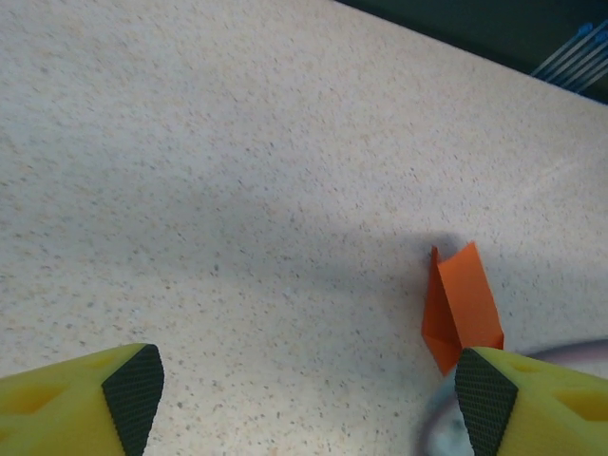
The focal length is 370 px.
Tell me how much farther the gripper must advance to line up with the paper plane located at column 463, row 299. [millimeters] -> Around 215 millimeters to go.
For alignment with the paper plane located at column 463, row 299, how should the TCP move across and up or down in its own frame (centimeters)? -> Go 14.6 centimeters right and 14.7 centimeters down.
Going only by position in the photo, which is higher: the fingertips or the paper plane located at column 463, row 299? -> The paper plane located at column 463, row 299 is higher in the photo.
